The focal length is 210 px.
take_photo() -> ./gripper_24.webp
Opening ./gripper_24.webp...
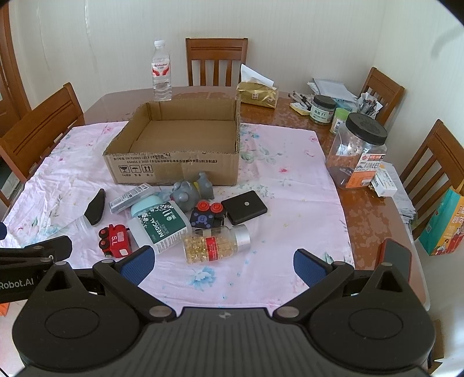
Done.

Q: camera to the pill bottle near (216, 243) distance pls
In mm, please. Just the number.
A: 282
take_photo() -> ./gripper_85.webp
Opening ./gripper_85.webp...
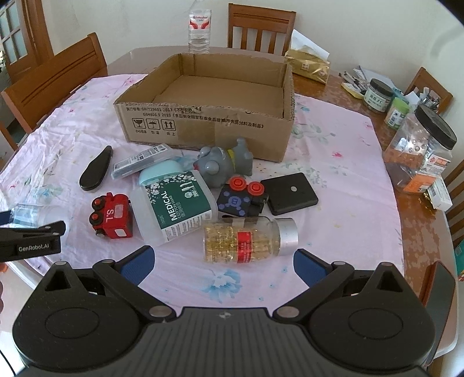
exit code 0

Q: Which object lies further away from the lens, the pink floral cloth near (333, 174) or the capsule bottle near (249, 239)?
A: pink floral cloth
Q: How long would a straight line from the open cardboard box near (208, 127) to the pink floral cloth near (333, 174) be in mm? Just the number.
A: 196
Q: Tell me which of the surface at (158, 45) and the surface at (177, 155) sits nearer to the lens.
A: surface at (177, 155)
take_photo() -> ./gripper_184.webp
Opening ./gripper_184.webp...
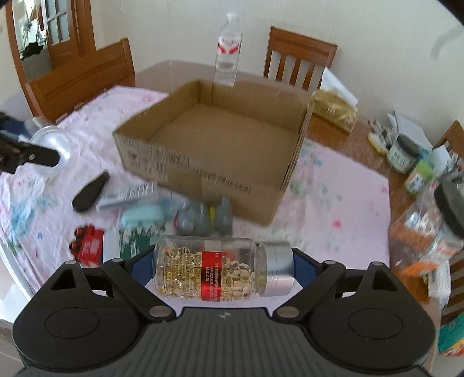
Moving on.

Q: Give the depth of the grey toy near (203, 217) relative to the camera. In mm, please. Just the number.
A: 246
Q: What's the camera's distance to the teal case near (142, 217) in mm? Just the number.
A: 259
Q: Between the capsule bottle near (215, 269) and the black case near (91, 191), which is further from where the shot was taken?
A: black case
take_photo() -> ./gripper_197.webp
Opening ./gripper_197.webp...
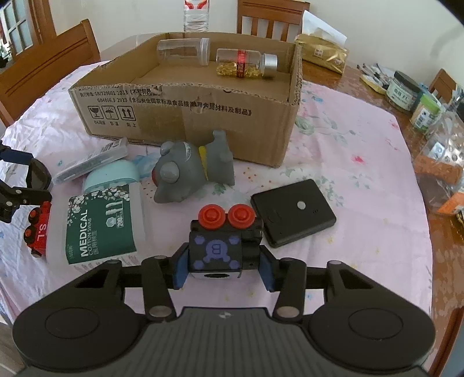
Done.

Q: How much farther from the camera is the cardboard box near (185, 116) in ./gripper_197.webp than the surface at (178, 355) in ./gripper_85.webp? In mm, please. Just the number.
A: 144
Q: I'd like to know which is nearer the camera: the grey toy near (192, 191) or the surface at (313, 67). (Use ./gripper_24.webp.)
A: grey toy near (192, 191)
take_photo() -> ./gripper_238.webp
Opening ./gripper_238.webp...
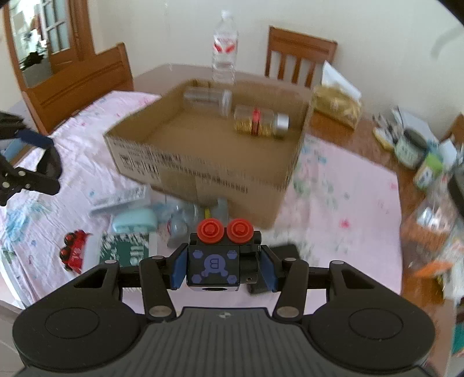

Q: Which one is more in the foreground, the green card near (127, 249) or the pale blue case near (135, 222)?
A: green card
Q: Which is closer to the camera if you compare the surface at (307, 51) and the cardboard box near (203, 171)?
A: cardboard box near (203, 171)
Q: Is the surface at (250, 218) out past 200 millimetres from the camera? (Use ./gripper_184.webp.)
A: yep
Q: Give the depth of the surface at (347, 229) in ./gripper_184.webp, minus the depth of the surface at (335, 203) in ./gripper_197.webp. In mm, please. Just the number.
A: 102
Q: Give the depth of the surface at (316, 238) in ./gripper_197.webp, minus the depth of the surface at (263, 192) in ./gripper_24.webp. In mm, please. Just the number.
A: -225
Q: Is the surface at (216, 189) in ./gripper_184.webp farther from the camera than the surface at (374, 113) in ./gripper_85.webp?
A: nope
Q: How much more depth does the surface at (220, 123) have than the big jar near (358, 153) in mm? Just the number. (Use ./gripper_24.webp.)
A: 199
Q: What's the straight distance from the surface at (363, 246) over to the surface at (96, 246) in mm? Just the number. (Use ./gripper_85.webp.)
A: 335
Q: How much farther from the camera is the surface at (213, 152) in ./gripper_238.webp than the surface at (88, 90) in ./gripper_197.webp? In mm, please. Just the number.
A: 159
